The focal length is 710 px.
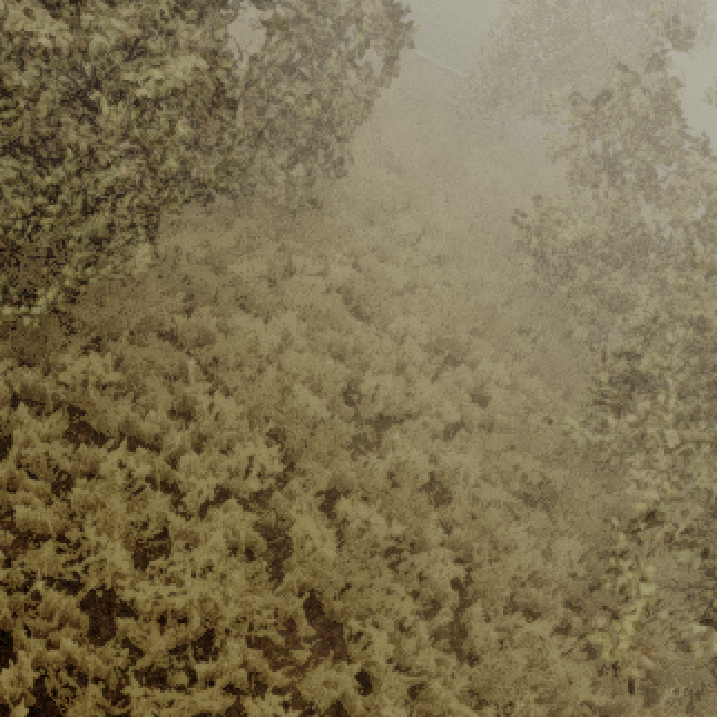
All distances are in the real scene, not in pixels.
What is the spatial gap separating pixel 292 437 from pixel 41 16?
14.3ft

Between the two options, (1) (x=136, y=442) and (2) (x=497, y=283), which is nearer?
(1) (x=136, y=442)

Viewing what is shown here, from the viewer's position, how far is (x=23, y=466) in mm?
6190

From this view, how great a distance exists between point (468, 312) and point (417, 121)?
7.05m

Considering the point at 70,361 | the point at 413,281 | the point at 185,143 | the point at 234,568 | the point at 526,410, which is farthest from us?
the point at 413,281

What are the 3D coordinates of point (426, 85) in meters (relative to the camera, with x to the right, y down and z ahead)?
(1.61, -6.57, 18.47)

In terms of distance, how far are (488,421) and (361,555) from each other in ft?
10.7

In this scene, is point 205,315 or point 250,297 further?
point 250,297

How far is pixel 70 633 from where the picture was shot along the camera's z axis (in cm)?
511

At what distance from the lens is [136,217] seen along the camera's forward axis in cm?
718

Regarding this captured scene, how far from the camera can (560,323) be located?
11726mm

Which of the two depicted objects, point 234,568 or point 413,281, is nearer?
point 234,568

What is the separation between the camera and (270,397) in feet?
25.7

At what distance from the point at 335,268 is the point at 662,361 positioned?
4.72 metres

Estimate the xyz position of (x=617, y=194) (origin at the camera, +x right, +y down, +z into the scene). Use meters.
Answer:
(3.31, -2.04, 9.64)

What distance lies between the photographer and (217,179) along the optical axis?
26.3 feet

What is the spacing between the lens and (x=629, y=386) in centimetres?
828

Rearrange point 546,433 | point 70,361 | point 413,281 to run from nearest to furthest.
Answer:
point 70,361 < point 546,433 < point 413,281

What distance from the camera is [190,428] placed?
702cm

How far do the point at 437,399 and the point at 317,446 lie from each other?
218 centimetres

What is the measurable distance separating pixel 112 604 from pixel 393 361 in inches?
188

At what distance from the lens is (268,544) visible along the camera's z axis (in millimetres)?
6752

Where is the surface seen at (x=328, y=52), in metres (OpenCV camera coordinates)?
(-0.43, -4.02, 10.03)
